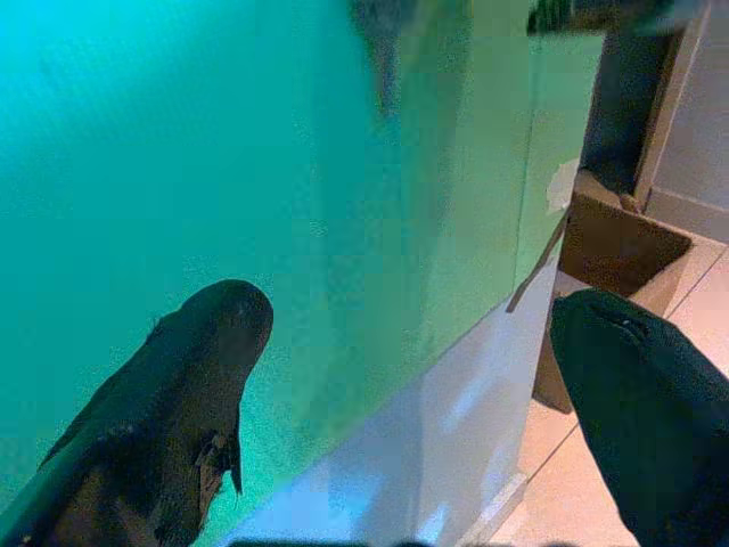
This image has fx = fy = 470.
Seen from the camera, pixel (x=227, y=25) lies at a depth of 6 inches.
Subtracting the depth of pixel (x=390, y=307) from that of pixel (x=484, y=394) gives 8 inches.
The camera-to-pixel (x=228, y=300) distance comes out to 3 inches.
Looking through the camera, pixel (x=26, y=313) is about 6 inches away.
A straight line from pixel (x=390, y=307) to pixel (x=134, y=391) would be 9 inches long.
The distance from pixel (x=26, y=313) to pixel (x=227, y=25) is 4 inches.
